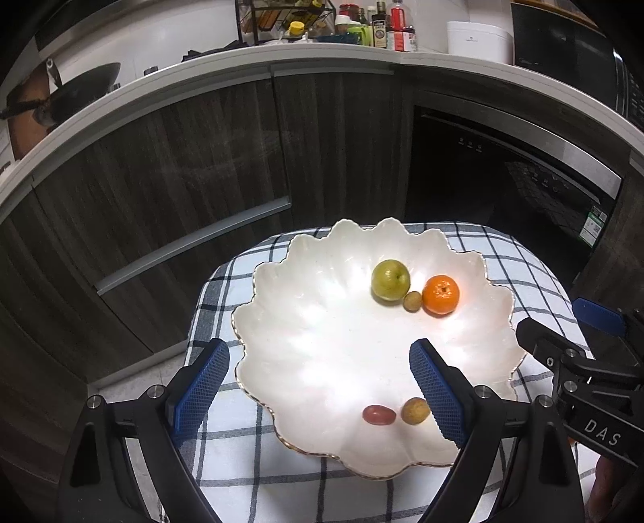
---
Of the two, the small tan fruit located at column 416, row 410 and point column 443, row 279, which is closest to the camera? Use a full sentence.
Comparing the small tan fruit located at column 416, row 410 and point column 443, row 279, the smaller distance from the camera belongs to the small tan fruit located at column 416, row 410.
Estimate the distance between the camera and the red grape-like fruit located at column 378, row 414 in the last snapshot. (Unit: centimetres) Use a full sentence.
The red grape-like fruit located at column 378, row 414 in the last snapshot lies at roughly 18.8 centimetres from the camera.
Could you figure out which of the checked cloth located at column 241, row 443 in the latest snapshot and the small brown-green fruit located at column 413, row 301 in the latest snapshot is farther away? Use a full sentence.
Of the pair the checked cloth located at column 241, row 443 in the latest snapshot and the small brown-green fruit located at column 413, row 301 in the latest snapshot, the one farther out is the small brown-green fruit.
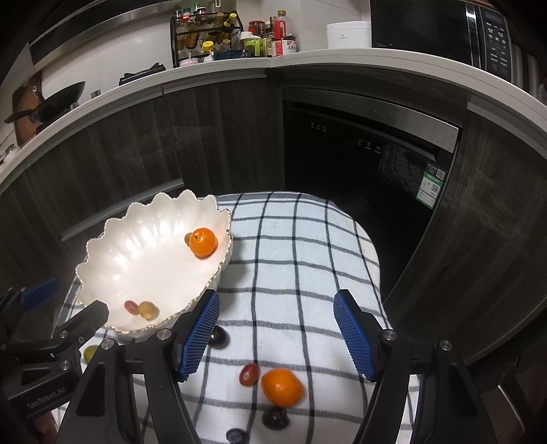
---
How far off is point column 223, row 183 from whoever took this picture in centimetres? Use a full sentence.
The range from the camera to point column 223, row 183 is 78.5 centimetres.
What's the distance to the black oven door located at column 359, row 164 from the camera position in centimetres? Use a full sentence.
Along the camera's viewing axis, the black oven door located at column 359, row 164 is 48.1 centimetres out.
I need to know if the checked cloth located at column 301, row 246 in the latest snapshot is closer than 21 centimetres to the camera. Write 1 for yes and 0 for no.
0
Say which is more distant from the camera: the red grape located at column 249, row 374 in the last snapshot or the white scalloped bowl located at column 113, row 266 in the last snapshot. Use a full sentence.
Of the red grape located at column 249, row 374 in the last snapshot and the white scalloped bowl located at column 113, row 266 in the last snapshot, the one with the larger depth is the white scalloped bowl.
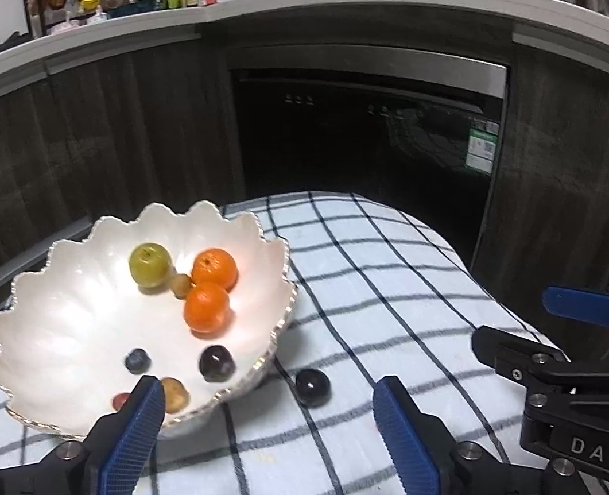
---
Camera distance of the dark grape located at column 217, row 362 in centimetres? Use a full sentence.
In this image, the depth of the dark grape located at column 217, row 362 is roughly 24.9 centimetres.
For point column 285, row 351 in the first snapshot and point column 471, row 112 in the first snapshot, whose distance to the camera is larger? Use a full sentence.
Of point column 285, row 351 in the first snapshot and point column 471, row 112 in the first snapshot, the more distant from the viewpoint is point column 471, row 112 in the first snapshot.
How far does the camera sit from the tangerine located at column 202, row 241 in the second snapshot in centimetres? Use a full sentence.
In camera coordinates, the tangerine located at column 202, row 241 in the second snapshot has a depth of 31.0 centimetres.
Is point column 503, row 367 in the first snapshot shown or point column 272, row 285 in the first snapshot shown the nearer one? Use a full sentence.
Comparing point column 503, row 367 in the first snapshot shown and point column 272, row 285 in the first snapshot shown, the smaller distance from the camera belongs to point column 503, row 367 in the first snapshot shown.
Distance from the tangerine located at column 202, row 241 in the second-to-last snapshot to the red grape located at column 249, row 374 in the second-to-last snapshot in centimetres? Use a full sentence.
Taking depth into account, the red grape located at column 249, row 374 in the second-to-last snapshot and the tangerine located at column 202, row 241 in the second-to-last snapshot are 20.2 centimetres apart.
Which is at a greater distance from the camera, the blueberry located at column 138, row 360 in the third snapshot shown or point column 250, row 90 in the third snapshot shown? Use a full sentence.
Of the blueberry located at column 138, row 360 in the third snapshot shown and point column 250, row 90 in the third snapshot shown, the one sitting further away is point column 250, row 90 in the third snapshot shown.
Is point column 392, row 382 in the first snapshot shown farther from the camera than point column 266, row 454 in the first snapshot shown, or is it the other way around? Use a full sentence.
Of point column 392, row 382 in the first snapshot shown and point column 266, row 454 in the first snapshot shown, the more distant from the viewpoint is point column 392, row 382 in the first snapshot shown.
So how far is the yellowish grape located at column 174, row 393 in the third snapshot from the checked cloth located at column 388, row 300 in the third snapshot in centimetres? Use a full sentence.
Taking depth into account, the yellowish grape located at column 174, row 393 in the third snapshot and the checked cloth located at column 388, row 300 in the third snapshot are 21.5 centimetres apart.
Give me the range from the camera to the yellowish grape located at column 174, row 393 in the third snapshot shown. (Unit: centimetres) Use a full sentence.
The yellowish grape located at column 174, row 393 in the third snapshot shown sits 22.3 centimetres from the camera.
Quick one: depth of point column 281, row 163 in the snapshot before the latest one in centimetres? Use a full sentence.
Point column 281, row 163 in the snapshot before the latest one lies at roughly 83.5 centimetres from the camera.
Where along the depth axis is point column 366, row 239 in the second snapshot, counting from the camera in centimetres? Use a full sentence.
The distance between the lens and point column 366, row 239 in the second snapshot is 35.0 centimetres.
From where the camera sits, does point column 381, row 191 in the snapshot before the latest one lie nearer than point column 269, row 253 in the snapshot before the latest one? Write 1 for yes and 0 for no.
0
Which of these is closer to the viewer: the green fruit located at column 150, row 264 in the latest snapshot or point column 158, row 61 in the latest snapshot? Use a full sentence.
Weighing the green fruit located at column 150, row 264 in the latest snapshot against point column 158, row 61 in the latest snapshot for camera distance, the nearer is the green fruit located at column 150, row 264 in the latest snapshot.
